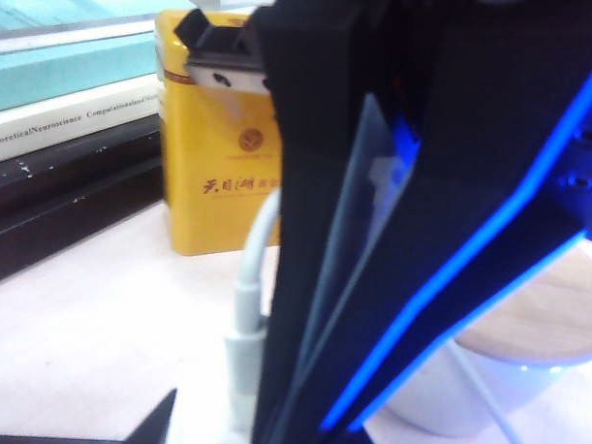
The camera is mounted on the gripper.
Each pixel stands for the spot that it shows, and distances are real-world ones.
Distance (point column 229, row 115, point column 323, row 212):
0.170 metres
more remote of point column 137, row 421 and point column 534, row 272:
point column 137, row 421
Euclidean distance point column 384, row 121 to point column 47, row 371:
0.204 metres
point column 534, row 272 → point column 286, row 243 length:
0.050 metres
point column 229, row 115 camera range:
0.234 metres
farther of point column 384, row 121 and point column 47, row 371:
point column 47, row 371
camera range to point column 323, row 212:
0.078 metres
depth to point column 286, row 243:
0.079 metres
